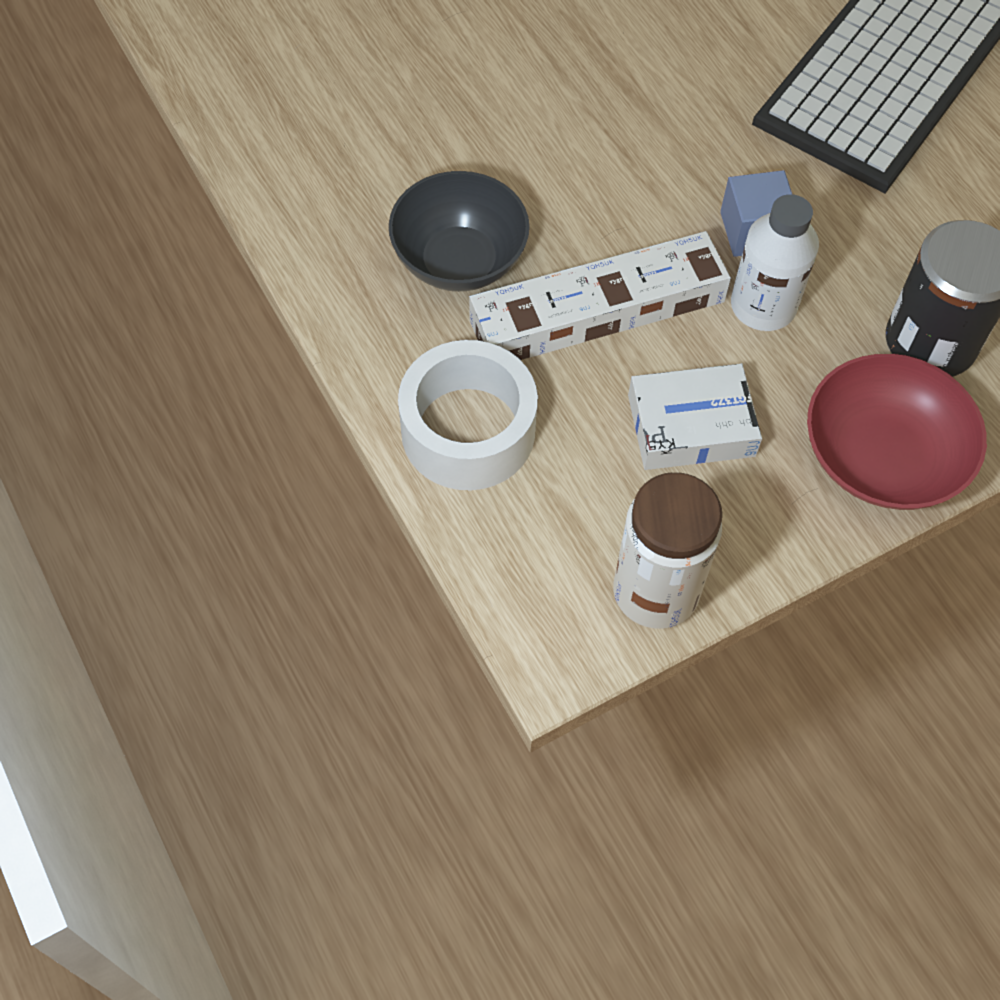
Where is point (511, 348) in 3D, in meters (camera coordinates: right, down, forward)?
(0.009, -0.117, 1.098)

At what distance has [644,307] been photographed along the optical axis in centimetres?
111.2

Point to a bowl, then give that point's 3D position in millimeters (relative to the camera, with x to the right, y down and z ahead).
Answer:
[896,431], at (302, -52, 1088)

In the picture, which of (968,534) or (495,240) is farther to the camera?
(968,534)

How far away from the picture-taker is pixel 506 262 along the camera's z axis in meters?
1.143

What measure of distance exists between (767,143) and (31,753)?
771mm

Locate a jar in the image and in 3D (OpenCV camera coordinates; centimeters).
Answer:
[667, 549], at (10.6, 3.1, 90.3)

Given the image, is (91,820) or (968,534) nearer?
(91,820)

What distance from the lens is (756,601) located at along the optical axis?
1.026 meters

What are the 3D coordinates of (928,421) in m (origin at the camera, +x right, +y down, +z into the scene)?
(0.327, -0.060, 1.089)

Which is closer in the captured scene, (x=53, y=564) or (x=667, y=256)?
(x=667, y=256)

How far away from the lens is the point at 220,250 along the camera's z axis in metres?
2.049

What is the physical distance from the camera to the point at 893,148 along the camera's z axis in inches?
47.32

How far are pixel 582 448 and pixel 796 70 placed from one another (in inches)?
16.61

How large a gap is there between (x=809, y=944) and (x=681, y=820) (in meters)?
0.196

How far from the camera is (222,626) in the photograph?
1.780 m

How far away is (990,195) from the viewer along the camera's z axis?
3.942ft

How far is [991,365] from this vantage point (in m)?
1.122

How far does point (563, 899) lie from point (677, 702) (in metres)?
0.278
